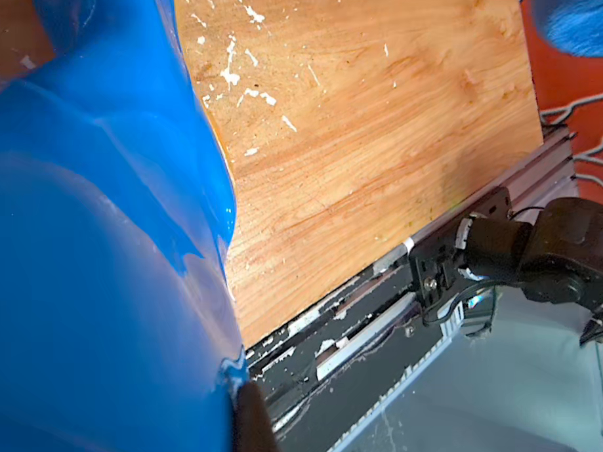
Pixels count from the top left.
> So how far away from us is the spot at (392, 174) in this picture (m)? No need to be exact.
Roughly 0.47 m.
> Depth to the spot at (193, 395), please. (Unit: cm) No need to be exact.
I'd say 8 cm.
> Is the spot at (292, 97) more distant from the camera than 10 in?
Yes
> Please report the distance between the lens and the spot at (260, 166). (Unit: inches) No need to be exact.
Close to 14 in.
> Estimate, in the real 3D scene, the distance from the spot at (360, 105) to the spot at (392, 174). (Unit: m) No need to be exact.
0.08 m or so.
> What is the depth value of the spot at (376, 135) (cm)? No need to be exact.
Roughly 45 cm from the viewpoint.
